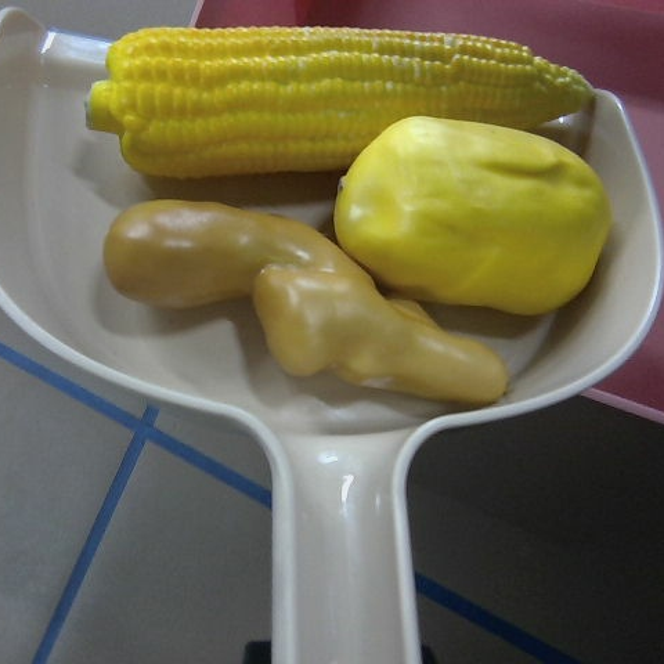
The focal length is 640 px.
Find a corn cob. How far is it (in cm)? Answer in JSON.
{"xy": [336, 96], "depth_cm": 21.7}
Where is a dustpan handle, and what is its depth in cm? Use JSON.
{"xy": [342, 552], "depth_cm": 15.0}
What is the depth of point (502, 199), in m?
0.198
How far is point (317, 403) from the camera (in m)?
0.205
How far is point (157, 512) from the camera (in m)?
0.472
